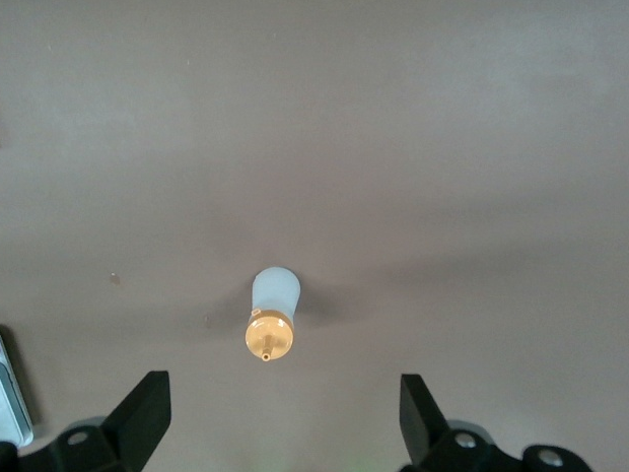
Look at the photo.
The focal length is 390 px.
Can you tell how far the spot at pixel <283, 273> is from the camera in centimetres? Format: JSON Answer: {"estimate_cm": 56.7}
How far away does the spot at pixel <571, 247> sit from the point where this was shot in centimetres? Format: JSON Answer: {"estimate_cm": 59.9}
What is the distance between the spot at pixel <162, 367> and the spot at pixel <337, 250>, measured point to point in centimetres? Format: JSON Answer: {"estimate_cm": 33.1}
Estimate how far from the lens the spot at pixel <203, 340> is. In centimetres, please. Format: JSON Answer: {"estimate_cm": 60.5}
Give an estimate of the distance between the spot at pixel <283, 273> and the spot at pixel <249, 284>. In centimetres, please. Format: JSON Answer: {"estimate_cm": 6.0}
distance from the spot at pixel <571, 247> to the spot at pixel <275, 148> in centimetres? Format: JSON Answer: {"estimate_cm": 47.3}
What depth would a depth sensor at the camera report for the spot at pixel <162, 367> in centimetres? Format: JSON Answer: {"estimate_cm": 61.2}
